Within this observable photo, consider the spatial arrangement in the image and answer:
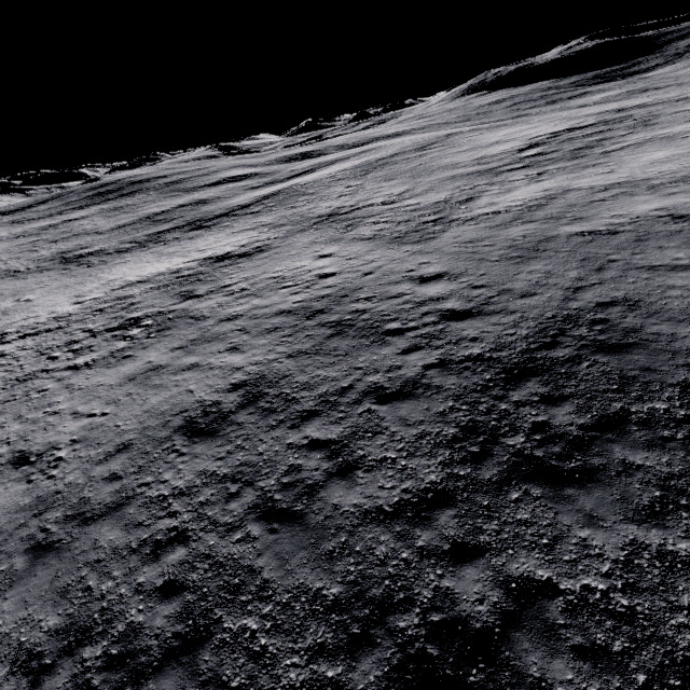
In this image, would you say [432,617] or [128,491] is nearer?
[432,617]

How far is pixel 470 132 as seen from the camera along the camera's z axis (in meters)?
47.2

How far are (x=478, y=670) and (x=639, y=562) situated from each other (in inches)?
123

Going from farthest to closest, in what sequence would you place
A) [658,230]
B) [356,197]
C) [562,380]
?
[356,197], [658,230], [562,380]

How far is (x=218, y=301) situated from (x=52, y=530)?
12303mm

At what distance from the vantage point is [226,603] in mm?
6527

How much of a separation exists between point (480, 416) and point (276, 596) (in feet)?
18.9

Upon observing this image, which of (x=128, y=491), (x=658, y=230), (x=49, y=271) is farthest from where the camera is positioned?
(x=49, y=271)

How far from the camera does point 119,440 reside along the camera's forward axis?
10789mm

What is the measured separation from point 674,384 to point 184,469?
11993 millimetres

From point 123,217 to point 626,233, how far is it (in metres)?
64.8

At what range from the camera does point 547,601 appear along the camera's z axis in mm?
5492

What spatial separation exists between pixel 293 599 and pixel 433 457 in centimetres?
393

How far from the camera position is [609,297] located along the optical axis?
10297 mm

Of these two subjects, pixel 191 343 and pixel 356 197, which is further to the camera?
pixel 356 197

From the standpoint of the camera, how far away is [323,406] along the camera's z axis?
9.91 m

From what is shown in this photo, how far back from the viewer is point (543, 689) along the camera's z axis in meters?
4.80

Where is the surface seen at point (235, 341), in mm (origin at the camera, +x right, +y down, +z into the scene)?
(-4537, -156, 14305)

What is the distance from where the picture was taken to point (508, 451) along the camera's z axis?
7504mm

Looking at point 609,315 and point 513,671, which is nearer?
point 513,671

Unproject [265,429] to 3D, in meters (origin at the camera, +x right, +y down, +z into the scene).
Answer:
(-2.24, 2.39, 9.74)

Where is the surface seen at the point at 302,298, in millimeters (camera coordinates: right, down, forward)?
(-1985, -2186, 16078)

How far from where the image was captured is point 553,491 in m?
6.69
